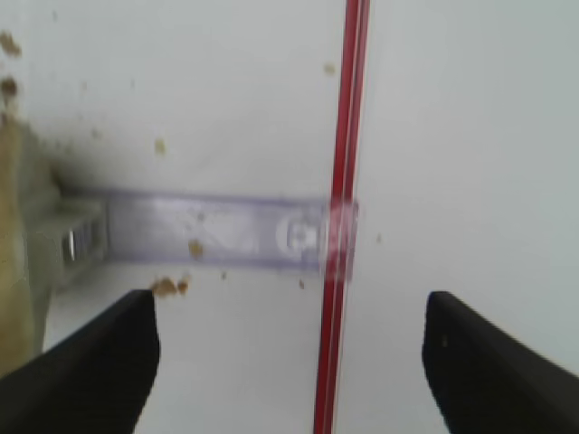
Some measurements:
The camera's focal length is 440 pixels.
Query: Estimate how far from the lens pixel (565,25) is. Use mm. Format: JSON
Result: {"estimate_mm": 199}
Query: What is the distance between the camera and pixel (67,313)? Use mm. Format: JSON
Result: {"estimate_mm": 223}
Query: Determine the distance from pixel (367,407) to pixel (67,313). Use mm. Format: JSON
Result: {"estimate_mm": 164}
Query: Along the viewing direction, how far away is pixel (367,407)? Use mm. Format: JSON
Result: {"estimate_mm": 242}
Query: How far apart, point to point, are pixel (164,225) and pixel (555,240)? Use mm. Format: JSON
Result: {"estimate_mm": 193}
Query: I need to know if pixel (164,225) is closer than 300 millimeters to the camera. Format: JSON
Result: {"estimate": true}
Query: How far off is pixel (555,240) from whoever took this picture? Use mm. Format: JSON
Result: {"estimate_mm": 222}
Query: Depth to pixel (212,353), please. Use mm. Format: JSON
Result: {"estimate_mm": 231}
